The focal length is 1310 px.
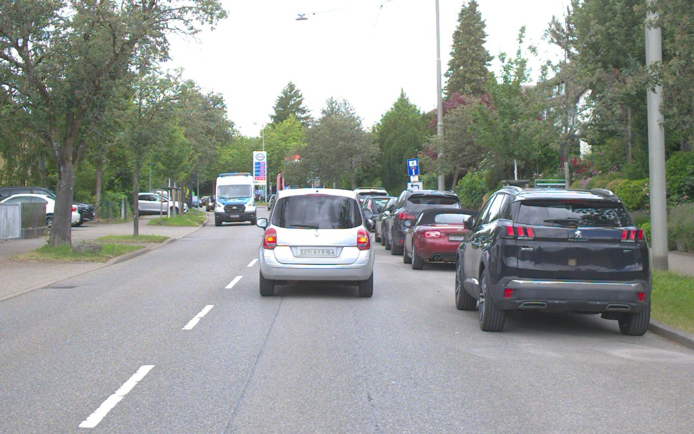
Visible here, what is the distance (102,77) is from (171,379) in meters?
21.2

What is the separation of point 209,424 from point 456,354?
431 centimetres

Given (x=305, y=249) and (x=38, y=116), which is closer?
(x=305, y=249)

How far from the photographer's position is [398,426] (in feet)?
28.2

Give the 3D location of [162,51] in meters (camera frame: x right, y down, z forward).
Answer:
(-4.19, -3.73, 29.74)

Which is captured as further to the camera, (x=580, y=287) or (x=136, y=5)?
(x=136, y=5)

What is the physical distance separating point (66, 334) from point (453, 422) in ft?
22.9

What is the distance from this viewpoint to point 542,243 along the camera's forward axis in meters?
14.1

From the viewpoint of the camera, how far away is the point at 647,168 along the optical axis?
35.7 m

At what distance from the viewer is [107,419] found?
353 inches

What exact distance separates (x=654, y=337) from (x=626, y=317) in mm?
366

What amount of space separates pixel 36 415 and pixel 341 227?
9.16 meters

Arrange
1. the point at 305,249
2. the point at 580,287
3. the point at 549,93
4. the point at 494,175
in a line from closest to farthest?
the point at 580,287 < the point at 305,249 < the point at 549,93 < the point at 494,175

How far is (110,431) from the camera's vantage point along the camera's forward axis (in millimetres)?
8459

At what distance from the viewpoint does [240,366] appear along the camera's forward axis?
11.4m

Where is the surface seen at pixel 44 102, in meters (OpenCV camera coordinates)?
(-7.39, -2.77, 31.92)

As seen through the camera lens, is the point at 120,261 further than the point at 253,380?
Yes

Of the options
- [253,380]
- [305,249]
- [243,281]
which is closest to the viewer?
[253,380]

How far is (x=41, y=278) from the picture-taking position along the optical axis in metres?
24.1

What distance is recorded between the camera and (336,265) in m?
17.9

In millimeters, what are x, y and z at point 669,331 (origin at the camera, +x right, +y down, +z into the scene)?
(3619, 1273, 14742)

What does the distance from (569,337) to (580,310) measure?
53 centimetres

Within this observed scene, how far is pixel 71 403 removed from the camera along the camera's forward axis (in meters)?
9.70
